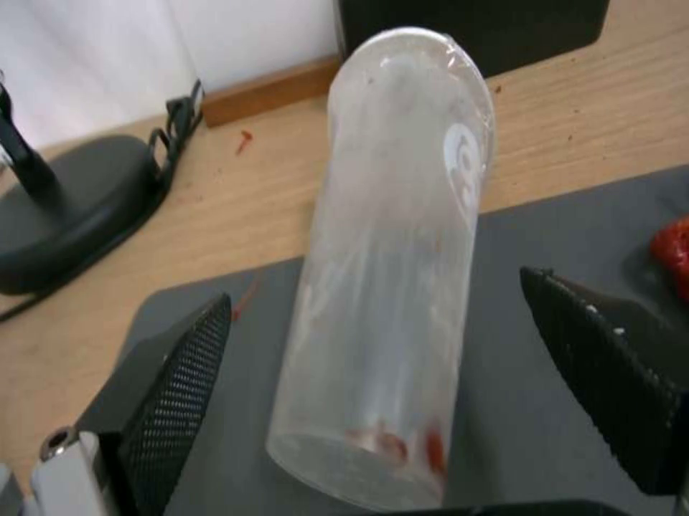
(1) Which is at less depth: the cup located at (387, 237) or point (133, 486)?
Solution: point (133, 486)
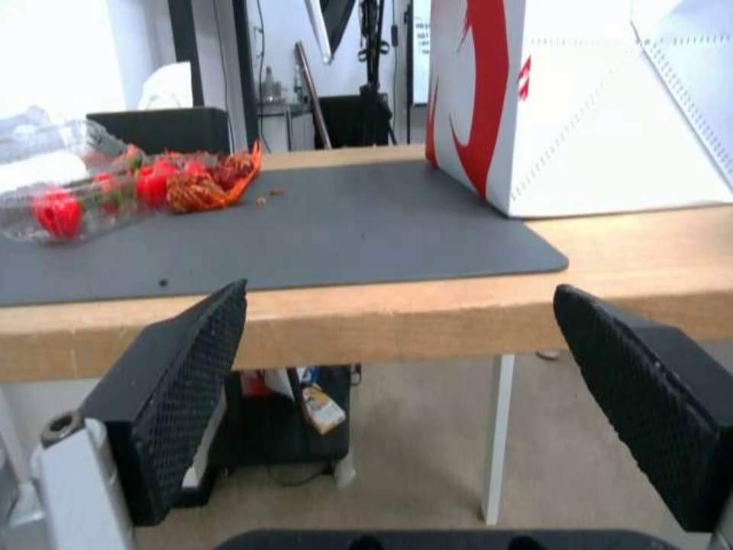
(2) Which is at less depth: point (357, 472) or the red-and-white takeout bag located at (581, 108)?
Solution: the red-and-white takeout bag located at (581, 108)
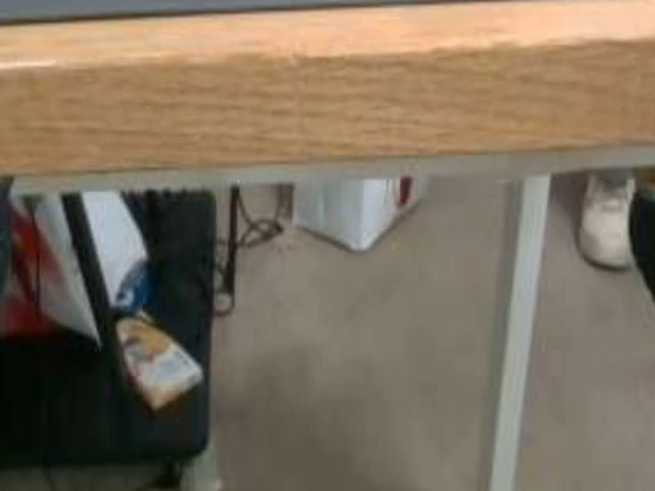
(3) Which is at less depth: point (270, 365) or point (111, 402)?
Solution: point (111, 402)
